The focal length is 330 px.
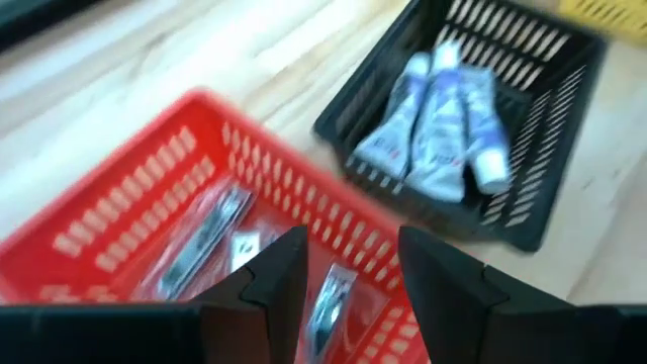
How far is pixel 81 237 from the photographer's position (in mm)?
144

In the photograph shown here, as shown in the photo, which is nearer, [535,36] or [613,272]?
[613,272]

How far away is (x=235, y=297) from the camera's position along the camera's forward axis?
2.43 inches

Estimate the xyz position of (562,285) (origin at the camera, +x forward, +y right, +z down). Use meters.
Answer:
(0.182, 0.133, 0.057)

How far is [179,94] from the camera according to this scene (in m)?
0.225

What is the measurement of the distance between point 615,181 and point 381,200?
0.518 ft

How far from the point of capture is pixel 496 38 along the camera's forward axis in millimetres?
220

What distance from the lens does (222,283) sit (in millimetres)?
68

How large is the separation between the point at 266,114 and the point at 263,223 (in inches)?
3.10

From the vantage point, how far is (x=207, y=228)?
17.6cm

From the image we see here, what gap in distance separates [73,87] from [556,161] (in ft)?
0.976

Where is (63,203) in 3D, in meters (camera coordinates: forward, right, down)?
(0.131, -0.106, 0.008)

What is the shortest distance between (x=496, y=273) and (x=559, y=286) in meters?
0.151

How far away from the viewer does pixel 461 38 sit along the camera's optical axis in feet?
0.758

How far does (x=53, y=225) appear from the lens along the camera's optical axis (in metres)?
0.132

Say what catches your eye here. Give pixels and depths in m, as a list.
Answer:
- red slotted plastic bin [111,217]: 0.152 m
- black slotted bin [526,131]: 0.208 m

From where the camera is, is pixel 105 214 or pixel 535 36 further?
pixel 535 36
